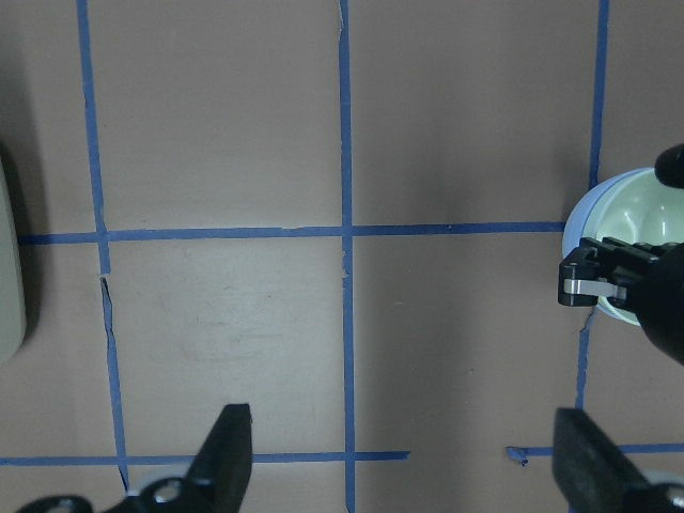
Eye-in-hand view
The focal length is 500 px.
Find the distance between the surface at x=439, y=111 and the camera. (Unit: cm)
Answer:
It's about 47.7 centimetres away.
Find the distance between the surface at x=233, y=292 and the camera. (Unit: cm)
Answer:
It's about 50.4 centimetres away.
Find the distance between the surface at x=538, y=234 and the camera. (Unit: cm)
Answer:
It's about 49.5 centimetres away.
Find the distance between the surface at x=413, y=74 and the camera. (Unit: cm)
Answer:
It's about 47.2 centimetres away.
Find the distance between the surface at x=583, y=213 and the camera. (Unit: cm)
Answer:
It's about 42.4 centimetres away.
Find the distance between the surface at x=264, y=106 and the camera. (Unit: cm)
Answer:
It's about 47.7 centimetres away.
